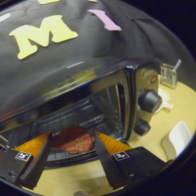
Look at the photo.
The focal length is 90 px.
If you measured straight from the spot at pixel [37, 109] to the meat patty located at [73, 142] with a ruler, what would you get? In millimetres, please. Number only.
130
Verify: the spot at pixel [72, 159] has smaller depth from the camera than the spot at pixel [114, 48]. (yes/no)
Yes.
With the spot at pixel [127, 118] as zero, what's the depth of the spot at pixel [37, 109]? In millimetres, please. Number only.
-67
